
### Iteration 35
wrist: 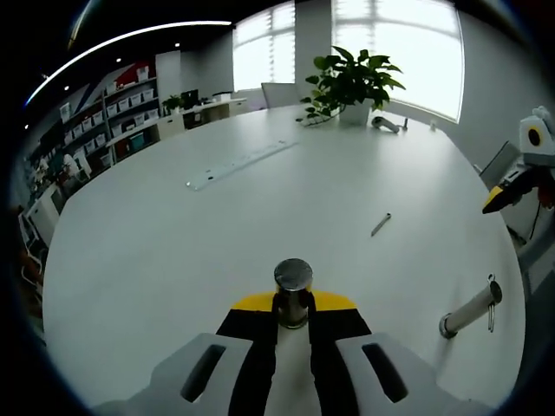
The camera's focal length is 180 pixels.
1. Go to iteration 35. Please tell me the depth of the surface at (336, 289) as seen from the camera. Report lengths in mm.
147

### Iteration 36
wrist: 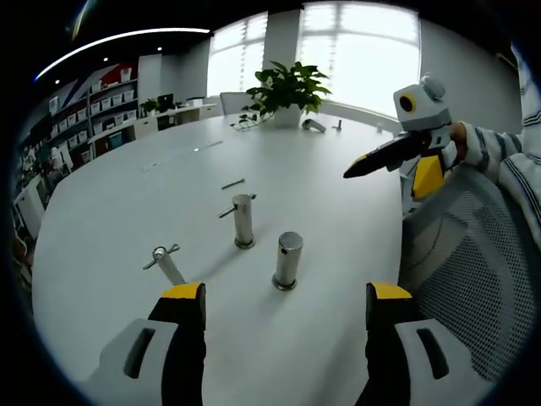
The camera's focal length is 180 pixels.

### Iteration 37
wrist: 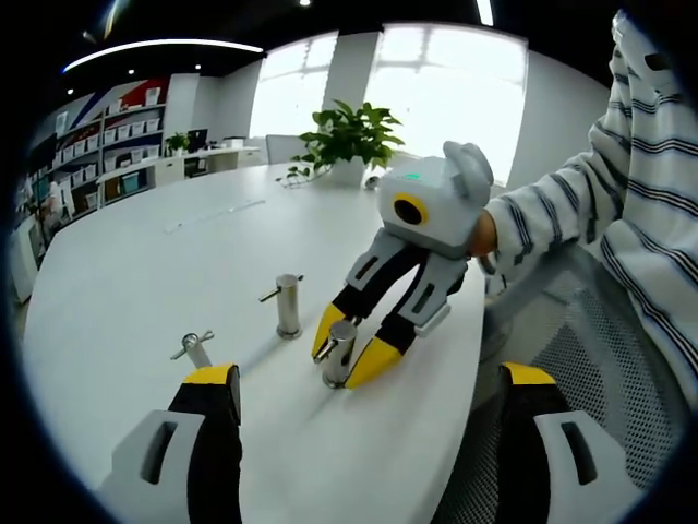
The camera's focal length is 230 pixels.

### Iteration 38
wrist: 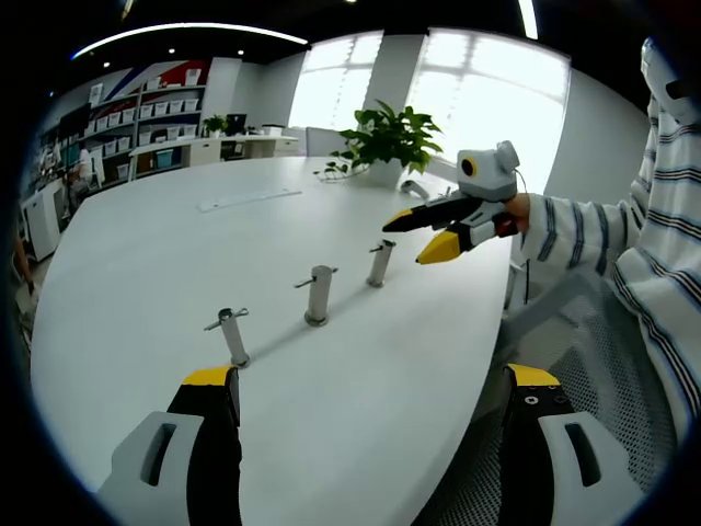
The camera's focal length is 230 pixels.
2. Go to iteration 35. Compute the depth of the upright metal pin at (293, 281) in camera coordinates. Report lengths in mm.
90
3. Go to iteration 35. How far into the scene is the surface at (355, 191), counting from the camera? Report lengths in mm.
270
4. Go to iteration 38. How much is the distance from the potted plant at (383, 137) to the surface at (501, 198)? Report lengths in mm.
696
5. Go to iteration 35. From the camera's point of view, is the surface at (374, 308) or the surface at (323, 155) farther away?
surface at (323, 155)
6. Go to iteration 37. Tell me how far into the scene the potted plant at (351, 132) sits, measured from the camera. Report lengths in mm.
764
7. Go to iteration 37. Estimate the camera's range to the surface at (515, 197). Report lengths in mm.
212
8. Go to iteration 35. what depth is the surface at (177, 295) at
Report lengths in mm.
135
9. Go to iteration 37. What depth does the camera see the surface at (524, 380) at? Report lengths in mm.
78
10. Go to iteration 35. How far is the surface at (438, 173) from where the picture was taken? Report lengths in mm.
347
